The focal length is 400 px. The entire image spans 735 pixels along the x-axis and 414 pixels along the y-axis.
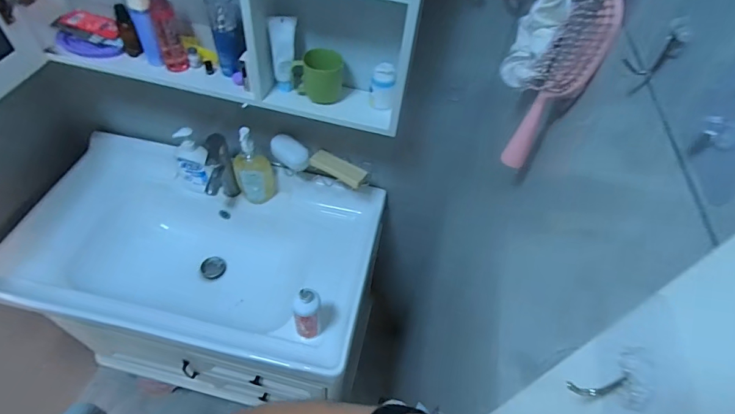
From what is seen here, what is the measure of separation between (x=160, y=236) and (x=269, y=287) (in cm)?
32.8

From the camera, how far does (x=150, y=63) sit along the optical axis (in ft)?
2.796

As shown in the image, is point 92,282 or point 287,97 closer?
point 287,97

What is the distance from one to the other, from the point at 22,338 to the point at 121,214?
2.149 ft

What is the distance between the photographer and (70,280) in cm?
102.6

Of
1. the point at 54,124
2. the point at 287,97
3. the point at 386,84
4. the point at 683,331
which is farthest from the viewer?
the point at 54,124

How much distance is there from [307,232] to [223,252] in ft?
0.829

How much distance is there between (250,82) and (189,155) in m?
0.389

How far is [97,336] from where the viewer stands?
124.6cm

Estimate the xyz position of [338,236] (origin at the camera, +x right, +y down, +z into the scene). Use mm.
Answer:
(-76, 77, 1052)

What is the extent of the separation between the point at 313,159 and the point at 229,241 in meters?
0.368

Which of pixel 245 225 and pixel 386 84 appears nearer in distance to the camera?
pixel 386 84

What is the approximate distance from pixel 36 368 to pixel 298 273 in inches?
40.95

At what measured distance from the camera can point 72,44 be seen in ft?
2.707

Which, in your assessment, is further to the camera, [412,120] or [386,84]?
[412,120]

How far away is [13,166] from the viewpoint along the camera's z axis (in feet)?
3.245

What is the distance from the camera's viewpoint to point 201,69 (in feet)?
2.805

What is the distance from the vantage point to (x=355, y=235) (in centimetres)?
102.3

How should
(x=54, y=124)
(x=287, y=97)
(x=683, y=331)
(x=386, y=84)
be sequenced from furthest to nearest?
(x=54, y=124) > (x=287, y=97) > (x=386, y=84) > (x=683, y=331)

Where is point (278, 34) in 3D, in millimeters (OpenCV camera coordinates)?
(-164, -317, 743)

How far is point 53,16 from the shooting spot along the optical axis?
828 millimetres

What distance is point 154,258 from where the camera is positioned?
109.9 centimetres

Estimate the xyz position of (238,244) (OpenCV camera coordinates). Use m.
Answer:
(-0.365, 0.108, 1.145)
